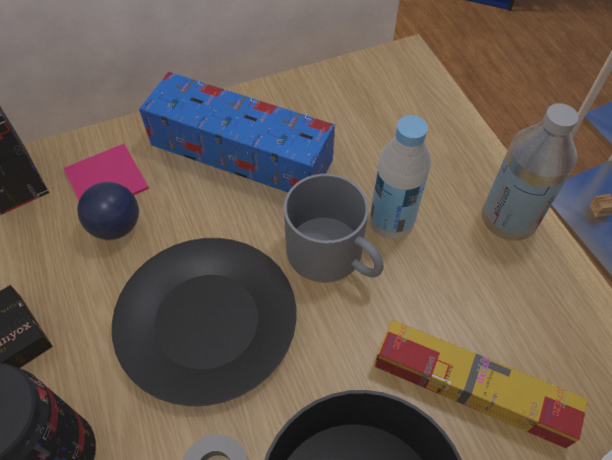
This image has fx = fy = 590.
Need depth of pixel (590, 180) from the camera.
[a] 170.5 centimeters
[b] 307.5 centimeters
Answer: a
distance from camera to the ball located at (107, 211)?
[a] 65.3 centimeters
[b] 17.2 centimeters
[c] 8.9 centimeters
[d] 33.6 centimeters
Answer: a
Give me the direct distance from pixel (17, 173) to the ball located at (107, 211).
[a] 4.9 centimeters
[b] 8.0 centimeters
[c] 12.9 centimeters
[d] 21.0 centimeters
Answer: c
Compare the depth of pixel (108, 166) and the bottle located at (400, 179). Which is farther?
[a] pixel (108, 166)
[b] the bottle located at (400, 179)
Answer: a
